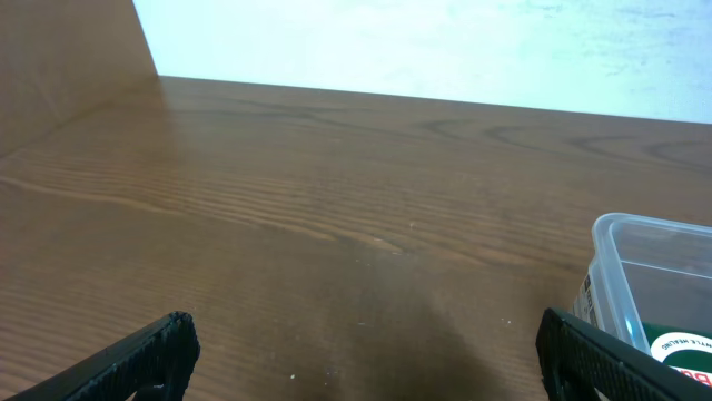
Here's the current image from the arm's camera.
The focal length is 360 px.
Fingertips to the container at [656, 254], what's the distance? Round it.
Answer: Approximately 22 cm.
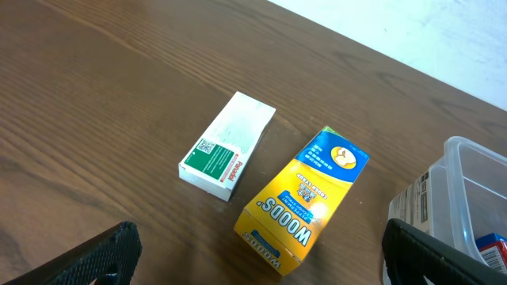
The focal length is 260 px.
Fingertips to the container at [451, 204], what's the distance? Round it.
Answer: Approximately 16 cm.
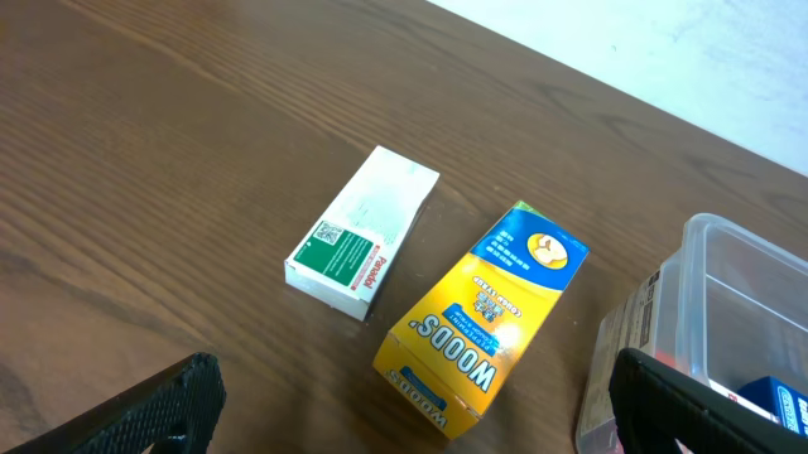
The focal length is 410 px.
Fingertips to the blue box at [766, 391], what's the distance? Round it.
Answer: Approximately 25 cm.
